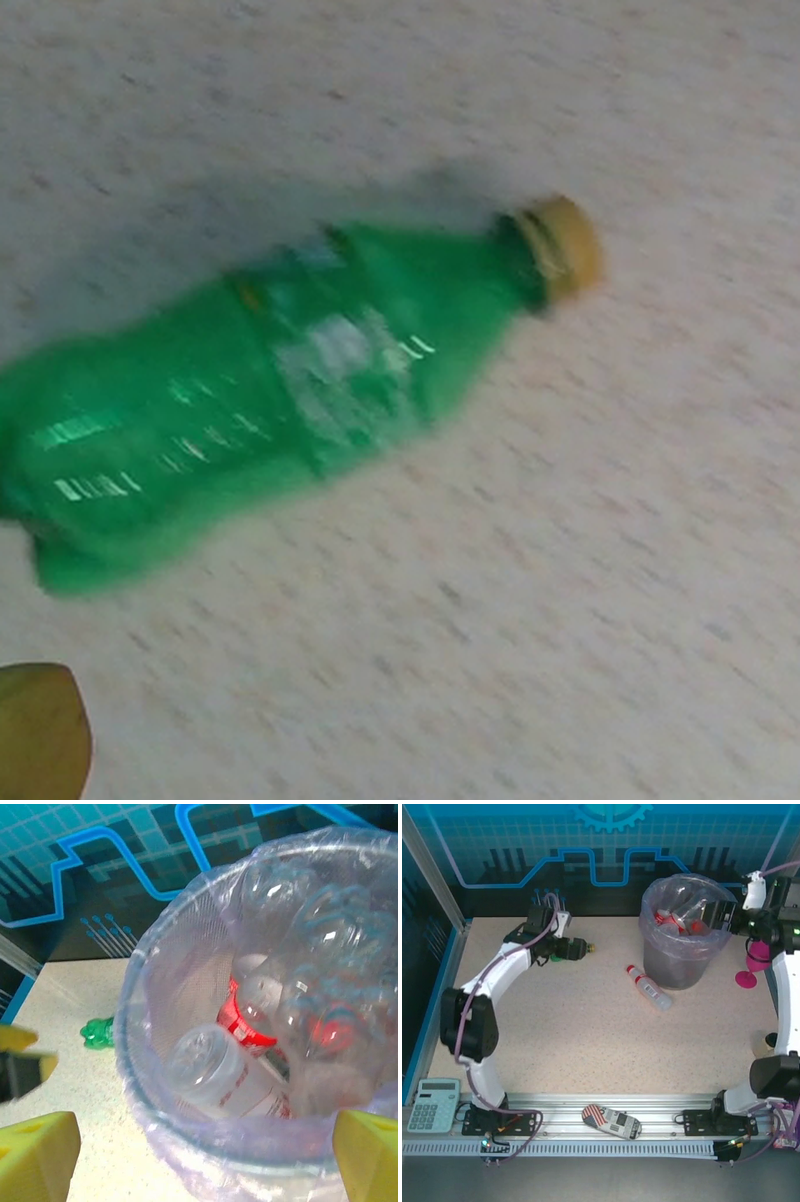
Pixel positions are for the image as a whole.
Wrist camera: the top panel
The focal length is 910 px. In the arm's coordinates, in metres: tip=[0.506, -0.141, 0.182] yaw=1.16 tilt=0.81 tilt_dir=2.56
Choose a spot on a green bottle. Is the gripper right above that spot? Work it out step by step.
Green bottle: pixel (255, 401)
Spot straight below the gripper: (429, 703)
Error right in the image ≈ -0.046 m
Error up in the image ≈ 0.065 m
Image right, in the arm's axes = (cos(yaw), sin(yaw)) = (cos(1.16), sin(1.16)) = (0.399, 0.917)
Image up, in the arm's axes = (-sin(yaw), cos(yaw)) = (-0.917, 0.399)
Move = error right × image right + error up × image up = -0.046 × (0.399, 0.917) + 0.065 × (-0.917, 0.399) = (-0.078, -0.016) m
Goal = tip + move = (0.506, -0.141) + (-0.078, -0.016) = (0.428, -0.157) m
Length of the move = √((-0.078)² + (-0.016)²) = 0.080 m
Lined up (within 0.02 m)? 0.080 ≥ 0.02, so no
